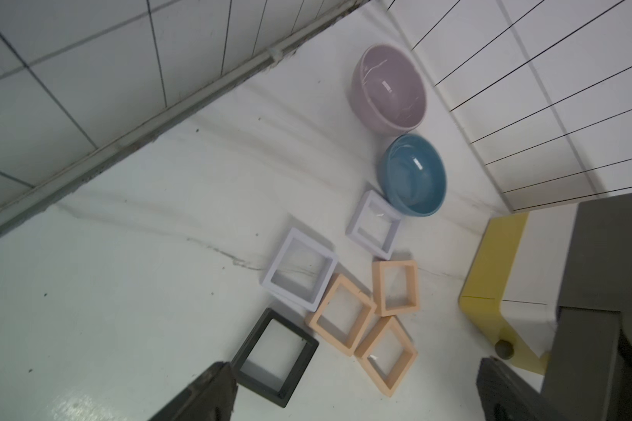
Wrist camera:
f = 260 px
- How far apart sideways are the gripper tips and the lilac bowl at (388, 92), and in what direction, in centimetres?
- right by 6.6 cm
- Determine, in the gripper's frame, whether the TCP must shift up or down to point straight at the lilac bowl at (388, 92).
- up
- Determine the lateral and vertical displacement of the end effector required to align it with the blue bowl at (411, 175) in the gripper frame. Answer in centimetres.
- right by 10.7 cm, down by 3.9 cm
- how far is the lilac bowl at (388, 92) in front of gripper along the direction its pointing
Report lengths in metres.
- 0.390 m
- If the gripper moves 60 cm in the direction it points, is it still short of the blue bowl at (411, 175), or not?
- no
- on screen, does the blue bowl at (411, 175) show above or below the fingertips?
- above
